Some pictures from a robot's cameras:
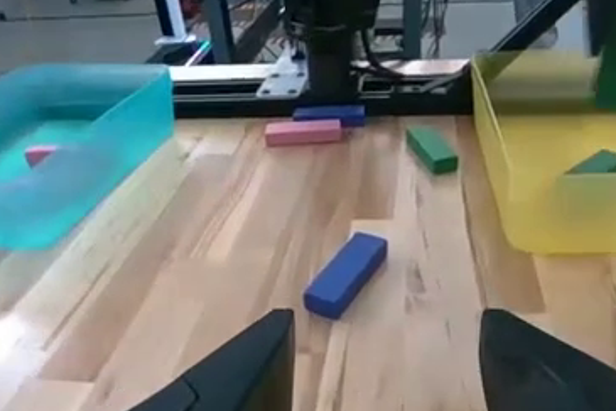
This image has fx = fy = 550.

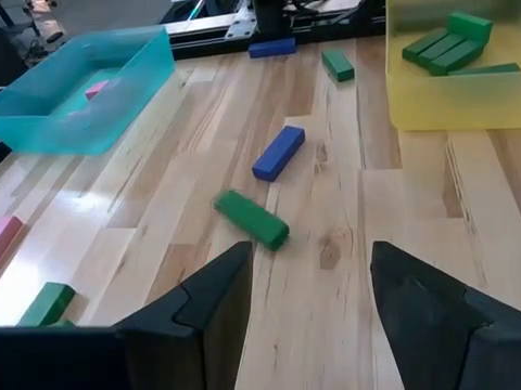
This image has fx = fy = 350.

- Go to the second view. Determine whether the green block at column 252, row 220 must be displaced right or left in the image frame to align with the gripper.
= right
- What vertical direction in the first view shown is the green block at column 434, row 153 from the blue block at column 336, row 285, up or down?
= up
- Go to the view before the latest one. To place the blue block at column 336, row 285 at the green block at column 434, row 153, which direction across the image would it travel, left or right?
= right
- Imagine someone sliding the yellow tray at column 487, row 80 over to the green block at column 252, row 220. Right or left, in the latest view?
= left
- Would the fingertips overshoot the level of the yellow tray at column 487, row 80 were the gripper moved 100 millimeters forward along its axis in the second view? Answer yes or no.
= No
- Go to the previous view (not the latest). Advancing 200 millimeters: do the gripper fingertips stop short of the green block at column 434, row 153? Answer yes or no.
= Yes
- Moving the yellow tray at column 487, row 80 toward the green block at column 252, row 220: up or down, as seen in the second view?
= down
